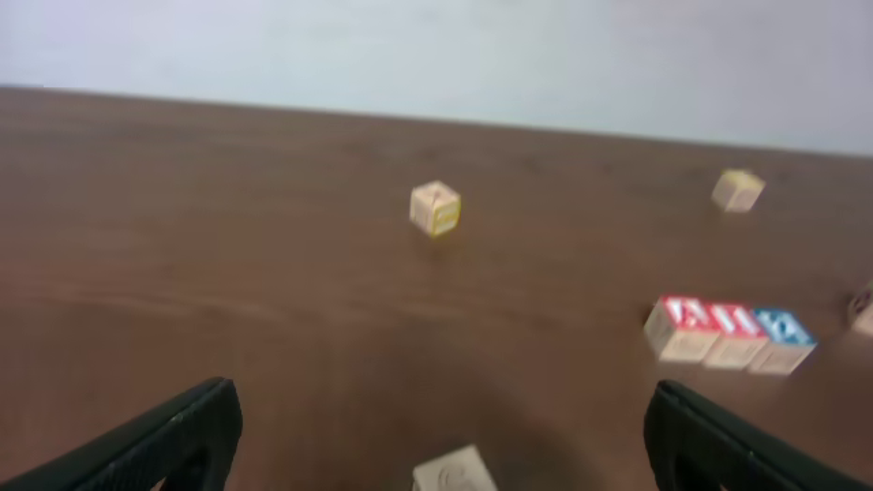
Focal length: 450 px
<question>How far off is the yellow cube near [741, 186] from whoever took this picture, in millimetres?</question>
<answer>448</answer>
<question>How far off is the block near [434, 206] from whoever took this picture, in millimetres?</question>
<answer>355</answer>
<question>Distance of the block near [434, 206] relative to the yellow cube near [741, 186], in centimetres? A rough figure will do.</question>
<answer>33</answer>
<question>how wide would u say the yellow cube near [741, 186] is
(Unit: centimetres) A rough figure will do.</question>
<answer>4</answer>
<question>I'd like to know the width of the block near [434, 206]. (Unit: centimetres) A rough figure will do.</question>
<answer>4</answer>
